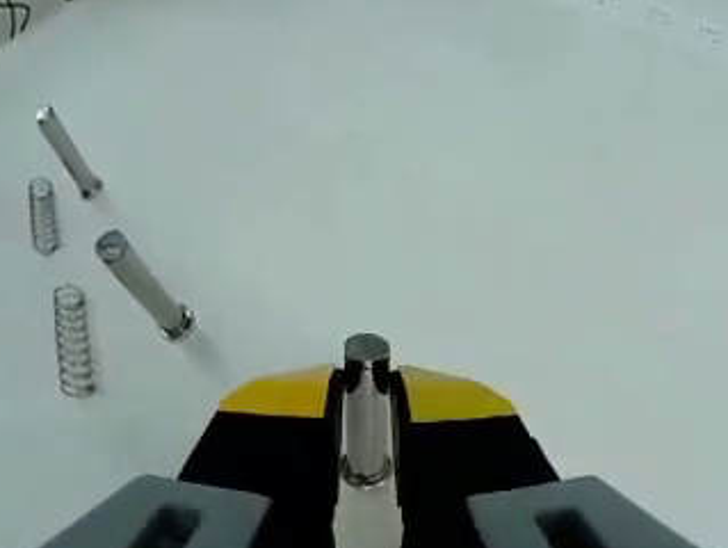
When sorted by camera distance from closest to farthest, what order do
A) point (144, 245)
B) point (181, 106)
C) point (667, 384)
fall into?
point (667, 384)
point (144, 245)
point (181, 106)

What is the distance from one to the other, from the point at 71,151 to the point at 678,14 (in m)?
0.49

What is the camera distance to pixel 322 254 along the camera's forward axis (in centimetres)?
21.4

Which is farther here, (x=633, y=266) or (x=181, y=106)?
(x=181, y=106)

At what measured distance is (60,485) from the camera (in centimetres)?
15.5

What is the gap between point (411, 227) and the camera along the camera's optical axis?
0.22 m

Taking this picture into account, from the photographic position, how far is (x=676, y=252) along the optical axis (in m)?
0.19

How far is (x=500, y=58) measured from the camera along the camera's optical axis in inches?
11.66

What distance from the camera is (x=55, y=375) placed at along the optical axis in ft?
0.61

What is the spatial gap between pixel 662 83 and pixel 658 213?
12.9 cm

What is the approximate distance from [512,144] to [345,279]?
11.8cm

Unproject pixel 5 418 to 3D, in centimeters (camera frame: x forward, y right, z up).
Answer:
(17.2, -16.1, -7.7)

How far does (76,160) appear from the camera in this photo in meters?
0.24

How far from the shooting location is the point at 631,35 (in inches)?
12.07

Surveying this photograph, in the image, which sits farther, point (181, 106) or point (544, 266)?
point (181, 106)

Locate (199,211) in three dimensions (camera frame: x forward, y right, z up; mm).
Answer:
(237, -84, 30)

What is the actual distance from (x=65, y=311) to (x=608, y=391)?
0.24m

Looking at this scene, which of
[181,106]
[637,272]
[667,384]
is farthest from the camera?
[181,106]

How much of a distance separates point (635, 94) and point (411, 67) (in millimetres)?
151

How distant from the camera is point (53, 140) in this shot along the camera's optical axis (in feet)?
0.73

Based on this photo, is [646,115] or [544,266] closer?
[544,266]

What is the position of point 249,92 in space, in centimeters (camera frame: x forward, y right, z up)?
(29.8, -7.6, 11.9)

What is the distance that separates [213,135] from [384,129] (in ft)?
0.34
